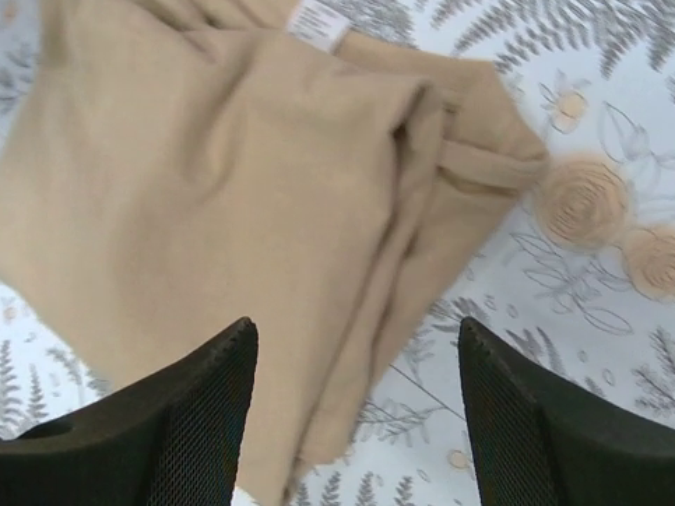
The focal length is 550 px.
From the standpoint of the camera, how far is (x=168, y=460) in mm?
82

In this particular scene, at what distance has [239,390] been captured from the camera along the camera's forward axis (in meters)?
0.126

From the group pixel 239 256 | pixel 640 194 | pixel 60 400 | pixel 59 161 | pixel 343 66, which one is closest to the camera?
pixel 640 194

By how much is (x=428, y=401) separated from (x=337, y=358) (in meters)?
0.047

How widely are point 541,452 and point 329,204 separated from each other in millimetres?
181

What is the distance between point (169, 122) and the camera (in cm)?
26.1

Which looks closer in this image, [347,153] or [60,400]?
[347,153]

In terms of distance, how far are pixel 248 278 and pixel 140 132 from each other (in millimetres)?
88

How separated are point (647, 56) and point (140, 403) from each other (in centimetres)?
23.2

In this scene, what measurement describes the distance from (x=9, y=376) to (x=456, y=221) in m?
0.318

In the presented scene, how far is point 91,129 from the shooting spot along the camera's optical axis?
0.286 meters

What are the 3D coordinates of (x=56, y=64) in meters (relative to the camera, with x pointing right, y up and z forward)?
(-0.150, 0.100, 0.298)

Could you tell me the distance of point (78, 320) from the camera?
0.296 meters

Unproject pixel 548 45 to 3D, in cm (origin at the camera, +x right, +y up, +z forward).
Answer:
(9.3, 9.1, 23.7)

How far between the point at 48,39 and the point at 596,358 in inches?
12.16

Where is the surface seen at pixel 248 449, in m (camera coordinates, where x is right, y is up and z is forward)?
(-0.044, -0.096, 0.270)

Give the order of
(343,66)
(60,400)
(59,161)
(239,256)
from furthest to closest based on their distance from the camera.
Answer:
1. (60,400)
2. (59,161)
3. (239,256)
4. (343,66)

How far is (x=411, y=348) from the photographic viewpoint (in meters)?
0.260

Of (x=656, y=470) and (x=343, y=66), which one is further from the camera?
(x=343, y=66)

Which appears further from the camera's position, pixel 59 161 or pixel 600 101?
pixel 59 161

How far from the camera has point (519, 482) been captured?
0.286 feet

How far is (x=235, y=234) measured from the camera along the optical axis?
270mm

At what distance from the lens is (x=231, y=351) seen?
0.119m
